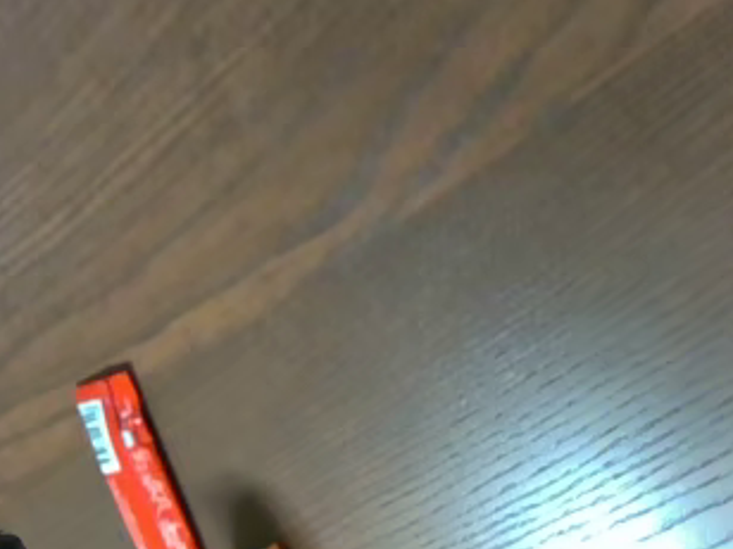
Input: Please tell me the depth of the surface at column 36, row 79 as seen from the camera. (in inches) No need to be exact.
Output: 13 in.
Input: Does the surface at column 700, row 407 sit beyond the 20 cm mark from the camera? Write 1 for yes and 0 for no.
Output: 1
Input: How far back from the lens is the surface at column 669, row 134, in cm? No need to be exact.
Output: 25 cm.
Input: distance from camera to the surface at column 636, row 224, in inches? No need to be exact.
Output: 10 in.
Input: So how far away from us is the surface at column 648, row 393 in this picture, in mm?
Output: 268 mm.
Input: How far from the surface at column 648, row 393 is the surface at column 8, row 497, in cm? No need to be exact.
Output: 31 cm.
